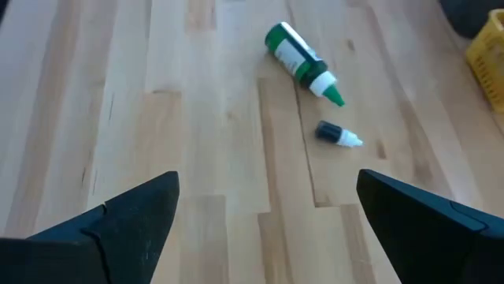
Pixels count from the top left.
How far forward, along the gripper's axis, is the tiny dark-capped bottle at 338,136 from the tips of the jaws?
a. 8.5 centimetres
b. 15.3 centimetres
b
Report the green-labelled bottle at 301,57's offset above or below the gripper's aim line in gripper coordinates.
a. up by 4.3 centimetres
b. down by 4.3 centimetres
a
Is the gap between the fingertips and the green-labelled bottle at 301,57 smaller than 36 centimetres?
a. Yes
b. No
a
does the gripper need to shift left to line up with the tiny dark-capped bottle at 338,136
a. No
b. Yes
a
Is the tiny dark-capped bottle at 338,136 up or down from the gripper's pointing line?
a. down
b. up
a
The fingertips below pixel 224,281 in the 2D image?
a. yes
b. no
b
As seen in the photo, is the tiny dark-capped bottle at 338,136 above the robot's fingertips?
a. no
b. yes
b
